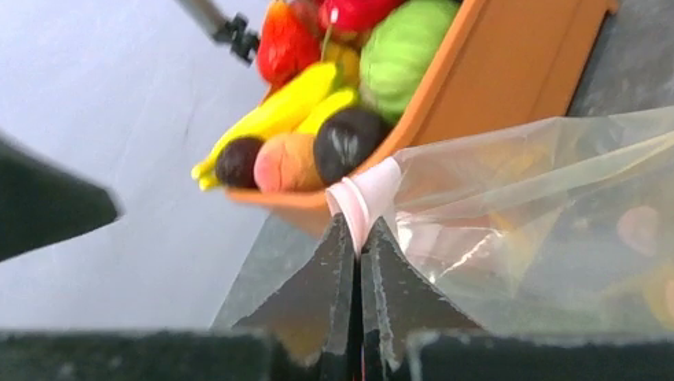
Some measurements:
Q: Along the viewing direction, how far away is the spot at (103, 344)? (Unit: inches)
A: 1.4 inches
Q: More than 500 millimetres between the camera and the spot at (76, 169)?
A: yes
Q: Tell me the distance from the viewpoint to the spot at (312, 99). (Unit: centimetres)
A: 50.3 centimetres
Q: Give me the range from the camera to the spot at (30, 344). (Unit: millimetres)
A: 35 millimetres
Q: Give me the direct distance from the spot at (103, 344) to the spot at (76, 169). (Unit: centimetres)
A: 83.6 centimetres
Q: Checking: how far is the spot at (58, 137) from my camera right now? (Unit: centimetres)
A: 79.0 centimetres
